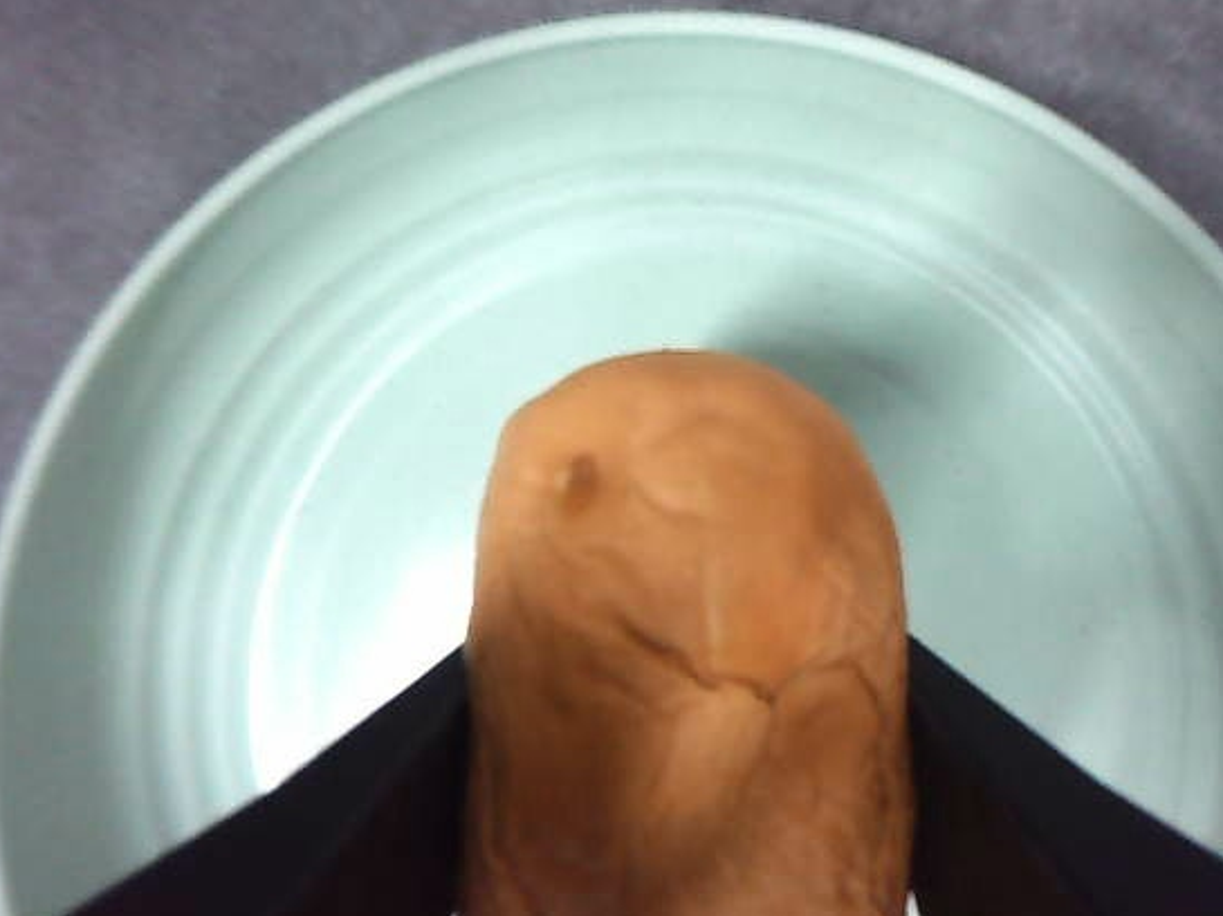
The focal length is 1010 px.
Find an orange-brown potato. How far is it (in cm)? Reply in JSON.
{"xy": [690, 786], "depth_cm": 9.4}
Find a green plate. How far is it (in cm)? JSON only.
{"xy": [1114, 459], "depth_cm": 15.3}
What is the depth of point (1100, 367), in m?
0.15
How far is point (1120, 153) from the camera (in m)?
0.17
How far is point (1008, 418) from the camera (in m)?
0.16
